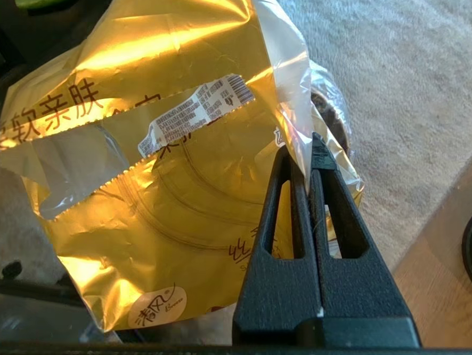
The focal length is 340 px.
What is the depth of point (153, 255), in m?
0.141
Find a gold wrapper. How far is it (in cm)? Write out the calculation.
Pixel: (157, 147)
Endpoints: (42, 224), (308, 60)
Size in the image = √((308 - 42)² + (224 - 60)²) = 312 px
Physical size ≈ 11.8 cm
Distance from the camera = focal length × physical size / size in the image = 340 × 11.8 / 312 = 12.9 cm
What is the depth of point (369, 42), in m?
0.791
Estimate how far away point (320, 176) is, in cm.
11.7
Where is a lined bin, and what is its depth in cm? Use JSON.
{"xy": [330, 112], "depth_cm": 44.2}
